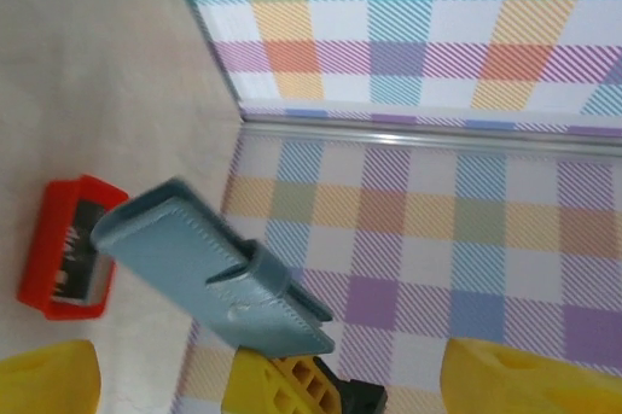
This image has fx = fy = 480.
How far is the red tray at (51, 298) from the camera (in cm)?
42.8
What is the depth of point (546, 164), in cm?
88.5
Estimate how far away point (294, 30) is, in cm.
76.0
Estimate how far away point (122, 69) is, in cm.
55.0
